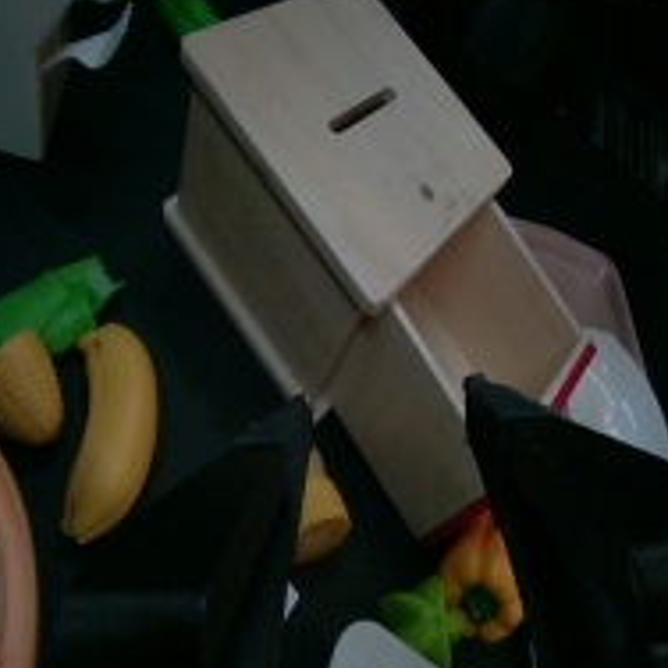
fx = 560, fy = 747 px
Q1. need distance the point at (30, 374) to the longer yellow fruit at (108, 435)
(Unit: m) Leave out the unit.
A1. 0.041

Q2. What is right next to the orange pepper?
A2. A green star-shaped piece

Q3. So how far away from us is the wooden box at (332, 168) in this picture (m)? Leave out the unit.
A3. 0.280

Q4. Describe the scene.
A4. A pale wooden box with a slot in its top and an open drawer sits on a dark surface, between the two black jaws of a gripper. Around it are toy-like foods, including a banana, corn, an orange pepper and a green star-shaped piece. Parts of pink and white dishes show at the edges.

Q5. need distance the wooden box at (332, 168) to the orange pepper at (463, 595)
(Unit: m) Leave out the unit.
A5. 0.183

